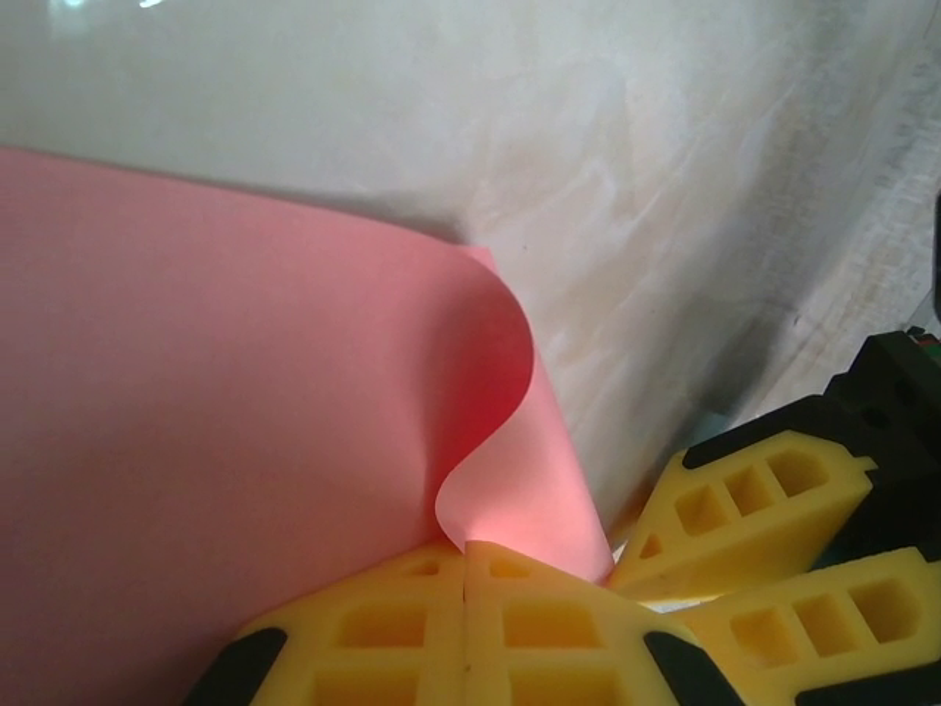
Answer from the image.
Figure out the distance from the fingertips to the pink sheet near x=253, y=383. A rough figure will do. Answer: 55mm
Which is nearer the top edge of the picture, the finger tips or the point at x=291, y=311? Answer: the point at x=291, y=311
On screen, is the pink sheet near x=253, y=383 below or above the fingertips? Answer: above
